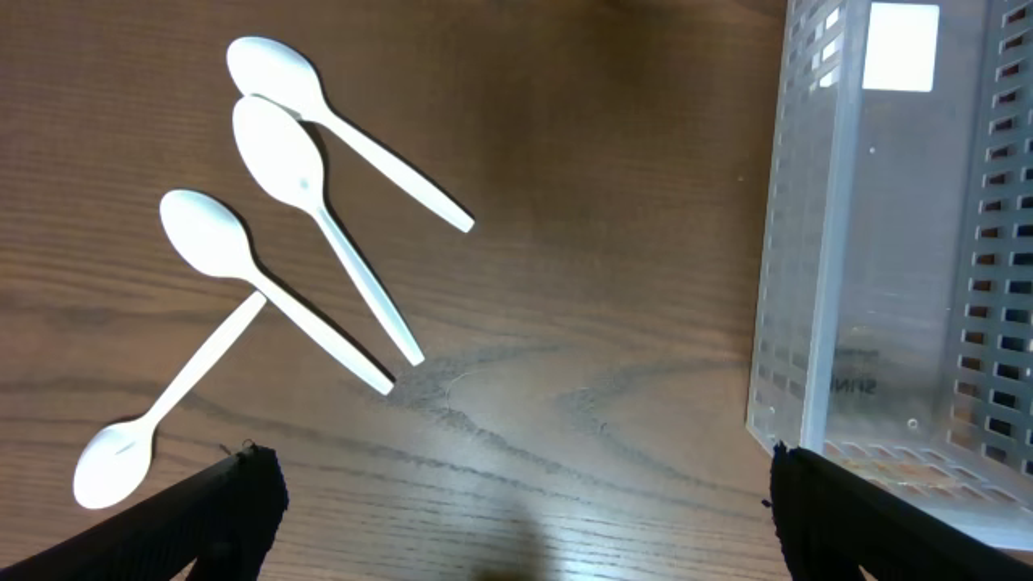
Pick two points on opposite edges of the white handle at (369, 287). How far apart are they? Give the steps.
Real size: about 10.1 cm
Endpoints: (317, 212), (421, 362)
Size in pixels = sqrt((421 - 317)^2 + (362 - 212)^2) = 183 px
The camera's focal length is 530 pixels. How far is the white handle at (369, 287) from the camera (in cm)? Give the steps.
Depth = focal length * real size / size in pixels = 530 * 10.1 / 183 = 29.3 cm
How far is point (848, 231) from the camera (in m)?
0.280
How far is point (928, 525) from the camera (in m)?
0.064
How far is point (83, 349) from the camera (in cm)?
29.8
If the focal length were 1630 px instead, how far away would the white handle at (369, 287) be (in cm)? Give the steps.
Depth = focal length * real size / size in pixels = 1630 * 10.1 / 183 = 90.0 cm
